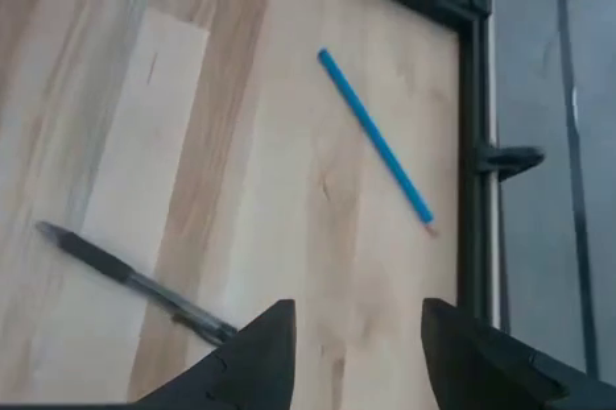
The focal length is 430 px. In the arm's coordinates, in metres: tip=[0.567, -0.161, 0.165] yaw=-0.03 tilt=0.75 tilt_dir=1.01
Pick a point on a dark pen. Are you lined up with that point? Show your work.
Dark pen: at (209, 327)
Where the gripper would land, going straight down: (213, 336)
Error right in the image ≈ -0.004 m
Error up in the image ≈ 0.006 m
Image right, in the arm's axes = (cos(yaw), sin(yaw)) = (cos(-0.03), sin(-0.03)) = (1.000, -0.030)
Image up, in the arm's axes = (-sin(yaw), cos(yaw)) = (0.030, 1.000)
Move = error right * image right + error up * image up = -0.004 * (1.000, -0.030) + 0.006 * (0.030, 1.000) = (-0.004, 0.006) m
Target = tip + move = (0.567, -0.161) + (-0.004, 0.006) = (0.563, -0.155) m
Length of the move = sqrt((-0.004)^2 + 0.006^2) = 0.007 m
Lined up (within 0.02 m)? 0.007 < 0.02, so yes
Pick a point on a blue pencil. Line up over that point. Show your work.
Blue pencil: at (426, 216)
Where the gripper would land, going straight down: (213, 336)
Error right in the image ≈ 0.160 m
Error up in the image ≈ 0.097 m
Image right, in the arm's axes = (cos(yaw), sin(yaw)) = (cos(-0.03), sin(-0.03)) = (1.000, -0.030)
Image up, in the arm's axes = (-sin(yaw), cos(yaw)) = (0.030, 1.000)
Move = error right * image right + error up * image up = 0.160 * (1.000, -0.030) + 0.097 * (0.030, 1.000) = (0.163, 0.092) m
Target = tip + move = (0.567, -0.161) + (0.163, 0.092) = (0.730, -0.069) m
Length of the move = sqrt(0.163^2 + 0.092^2) = 0.187 m
Lined up before moving (within 0.02 m)? 0.187 >= 0.02, so no
